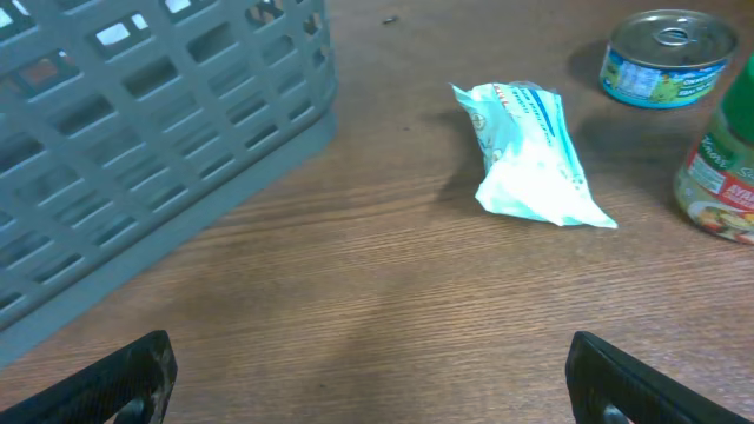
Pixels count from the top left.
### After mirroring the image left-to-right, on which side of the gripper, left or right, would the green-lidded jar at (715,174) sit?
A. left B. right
A

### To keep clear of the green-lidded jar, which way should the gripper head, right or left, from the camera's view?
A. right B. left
B

